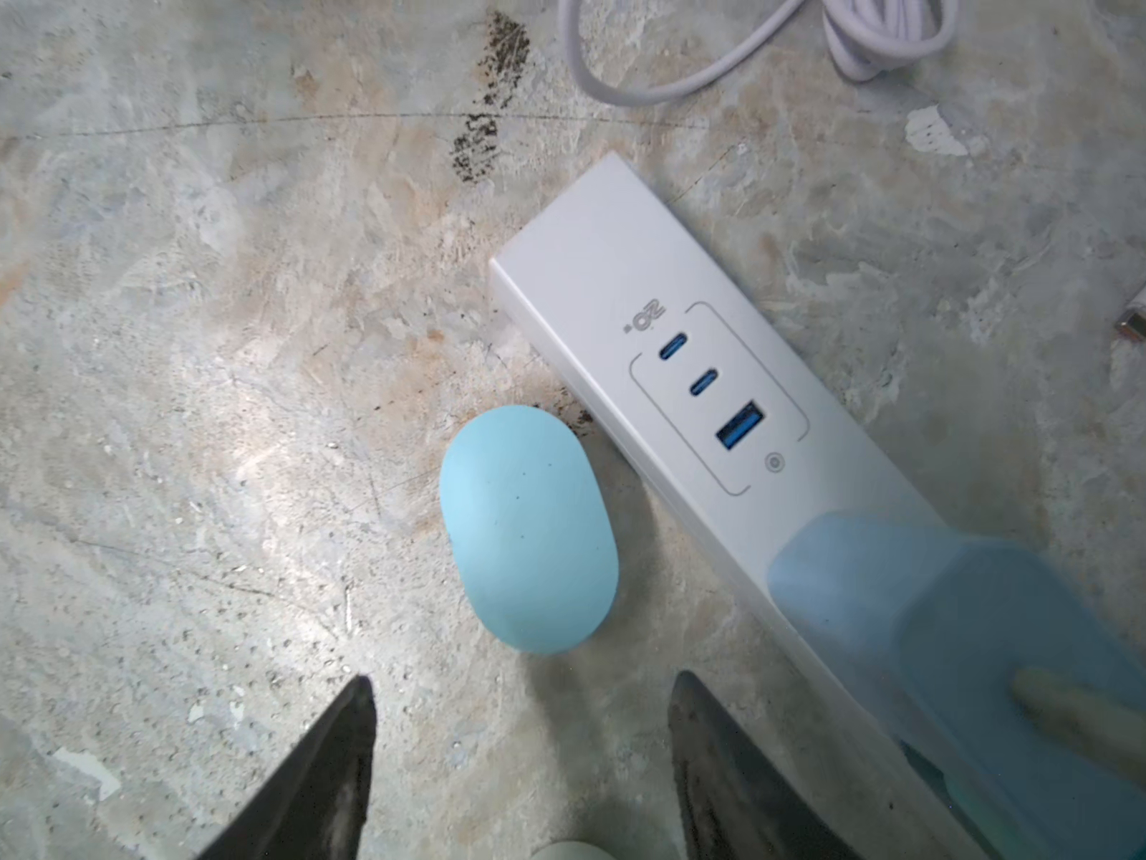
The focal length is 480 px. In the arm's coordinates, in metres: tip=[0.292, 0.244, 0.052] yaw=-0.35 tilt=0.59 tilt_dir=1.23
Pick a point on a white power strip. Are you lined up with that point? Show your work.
White power strip: pixel (711, 404)
Going straight down, the gripper lands at: (514, 657)
Offset right in the image ≈ 0.047 m
Offset up in the image ≈ 0.058 m
Image right, in the arm's axes = (cos(yaw), sin(yaw)) = (cos(-0.35), sin(-0.35)) = (0.939, -0.343)
Image up, in the arm's axes = (-sin(yaw), cos(yaw)) = (0.343, 0.939)
Move = offset right × image right + offset up × image up = 0.047 × (0.939, -0.343) + 0.058 × (0.343, 0.939) = (0.064, 0.038) m
Target = tip + move = (0.292, 0.244) + (0.064, 0.038) = (0.356, 0.282) m
Distance to move = √(0.064² + 0.038²) = 0.074 m
Lined up (within 0.02 m)? 0.074 ≥ 0.02, so no
